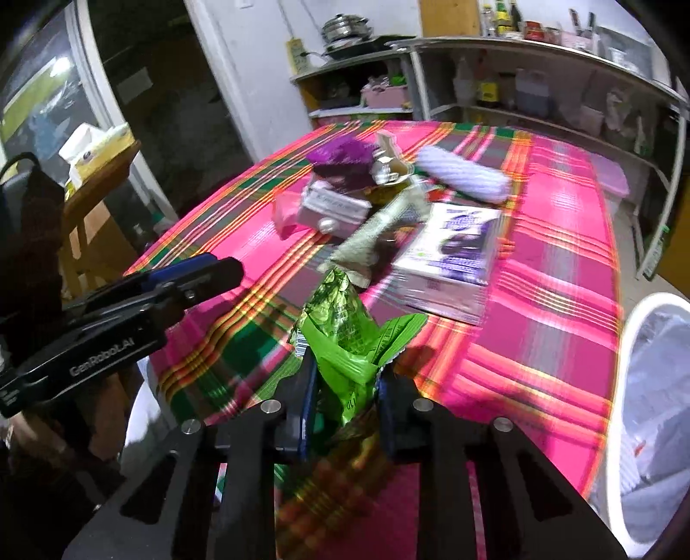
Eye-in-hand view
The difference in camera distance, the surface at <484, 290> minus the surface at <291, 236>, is -14.0 cm.
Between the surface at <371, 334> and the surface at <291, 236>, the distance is 17.2 cm.
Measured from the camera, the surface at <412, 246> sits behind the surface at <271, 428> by 7.8 cm.
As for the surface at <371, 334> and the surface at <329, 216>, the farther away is the surface at <329, 216>.
